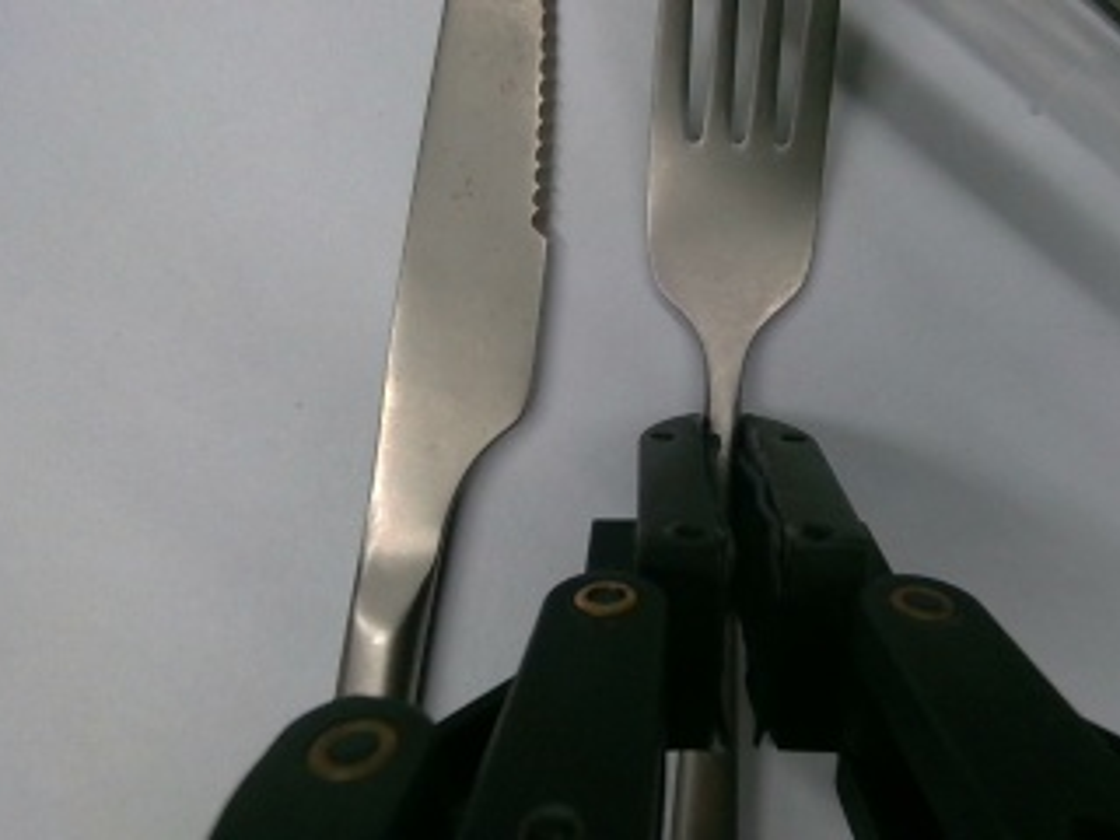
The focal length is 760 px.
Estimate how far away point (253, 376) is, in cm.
11.1
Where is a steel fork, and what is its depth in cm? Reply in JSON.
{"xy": [736, 194], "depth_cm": 8.9}
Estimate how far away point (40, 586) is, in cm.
11.5
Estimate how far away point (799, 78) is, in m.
0.088
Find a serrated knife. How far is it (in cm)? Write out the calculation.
Location: (453, 330)
Endpoints: (388, 340), (534, 361)
Size in pixels = √((534 − 388)² + (361 − 340)²) = 148 px
True size ≈ 2.1 cm
Depth = focal length × true size / size in pixels = 760 × 2.1 / 148 = 10.8 cm
